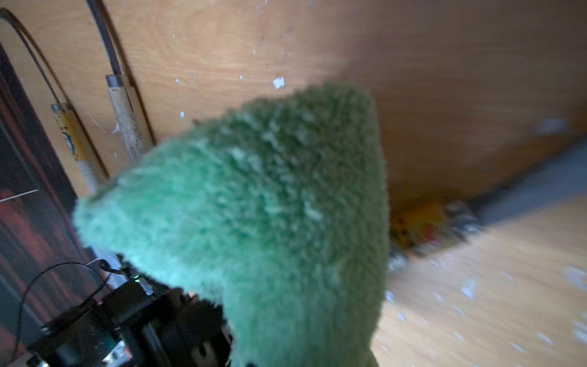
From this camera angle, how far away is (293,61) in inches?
4.48

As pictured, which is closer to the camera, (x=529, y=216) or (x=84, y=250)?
(x=529, y=216)

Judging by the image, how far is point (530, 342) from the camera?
10.4 cm

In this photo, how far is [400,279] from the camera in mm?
128

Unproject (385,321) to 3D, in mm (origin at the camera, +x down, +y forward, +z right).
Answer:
(93, 146, 63)

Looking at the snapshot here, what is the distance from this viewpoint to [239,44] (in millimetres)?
127

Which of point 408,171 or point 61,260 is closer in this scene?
point 408,171

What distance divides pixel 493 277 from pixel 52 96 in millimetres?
546

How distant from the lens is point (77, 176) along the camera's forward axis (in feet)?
1.372

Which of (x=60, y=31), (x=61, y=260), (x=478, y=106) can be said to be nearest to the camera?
(x=478, y=106)

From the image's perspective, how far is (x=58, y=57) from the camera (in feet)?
0.857

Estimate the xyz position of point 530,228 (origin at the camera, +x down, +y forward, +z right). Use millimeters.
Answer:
(19, 88, 100)

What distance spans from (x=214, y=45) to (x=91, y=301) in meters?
0.442

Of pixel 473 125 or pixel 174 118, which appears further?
pixel 174 118

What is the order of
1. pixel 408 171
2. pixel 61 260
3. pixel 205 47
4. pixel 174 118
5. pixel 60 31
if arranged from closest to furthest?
pixel 408 171 → pixel 205 47 → pixel 174 118 → pixel 60 31 → pixel 61 260

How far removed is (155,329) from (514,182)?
0.192 metres

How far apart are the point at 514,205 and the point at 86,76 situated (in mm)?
398

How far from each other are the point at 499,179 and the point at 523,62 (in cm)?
4.2

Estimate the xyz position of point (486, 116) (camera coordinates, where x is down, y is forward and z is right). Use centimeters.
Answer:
(-2.4, 8.2, 7.6)

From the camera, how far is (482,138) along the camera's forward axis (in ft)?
0.279

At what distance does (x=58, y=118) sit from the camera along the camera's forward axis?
0.290 metres

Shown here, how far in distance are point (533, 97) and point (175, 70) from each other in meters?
0.212

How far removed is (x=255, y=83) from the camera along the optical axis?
131mm
